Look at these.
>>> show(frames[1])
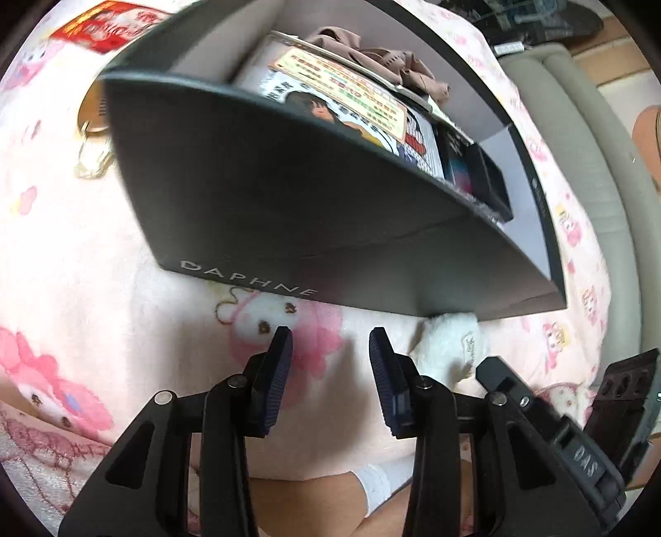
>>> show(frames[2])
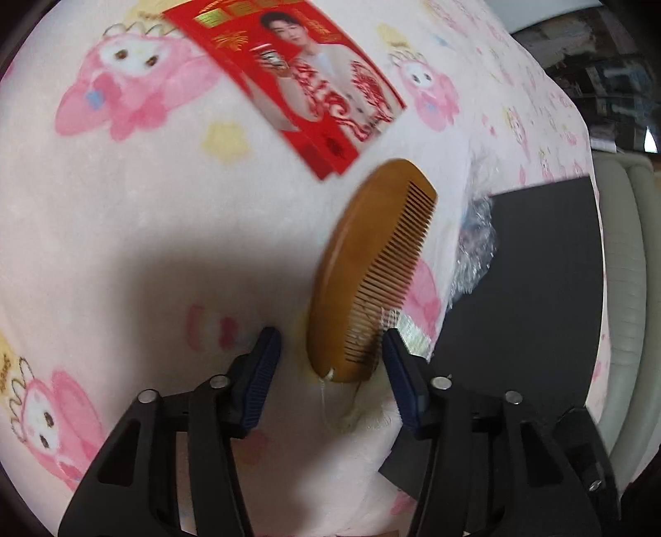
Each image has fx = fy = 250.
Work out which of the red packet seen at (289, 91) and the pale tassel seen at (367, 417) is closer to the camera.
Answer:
the red packet
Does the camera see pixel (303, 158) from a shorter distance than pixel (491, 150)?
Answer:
yep
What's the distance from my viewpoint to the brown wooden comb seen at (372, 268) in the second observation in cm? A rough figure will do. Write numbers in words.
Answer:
eleven centimetres
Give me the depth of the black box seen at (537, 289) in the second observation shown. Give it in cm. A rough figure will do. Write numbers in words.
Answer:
eleven centimetres
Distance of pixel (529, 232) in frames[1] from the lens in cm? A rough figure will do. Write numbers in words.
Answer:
twenty-one centimetres
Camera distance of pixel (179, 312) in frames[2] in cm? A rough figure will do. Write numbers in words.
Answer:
eight centimetres
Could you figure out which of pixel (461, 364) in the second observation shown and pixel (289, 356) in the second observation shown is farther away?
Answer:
pixel (461, 364) in the second observation shown
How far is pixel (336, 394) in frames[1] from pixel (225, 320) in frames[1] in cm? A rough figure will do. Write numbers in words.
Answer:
nine centimetres
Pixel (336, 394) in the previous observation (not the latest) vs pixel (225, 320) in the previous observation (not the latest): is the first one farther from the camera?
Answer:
yep
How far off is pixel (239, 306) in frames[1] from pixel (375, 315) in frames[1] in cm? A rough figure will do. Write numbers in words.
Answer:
nine centimetres
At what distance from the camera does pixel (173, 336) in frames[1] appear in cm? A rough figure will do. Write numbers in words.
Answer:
eleven centimetres
